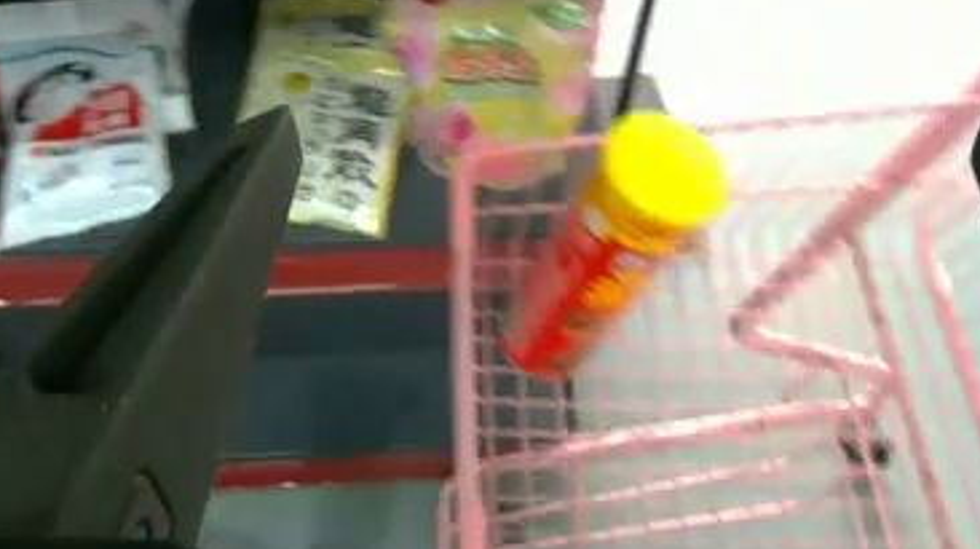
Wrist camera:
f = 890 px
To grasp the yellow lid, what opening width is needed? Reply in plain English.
6.6cm wide.
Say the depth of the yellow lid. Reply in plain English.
That's 44.6cm.
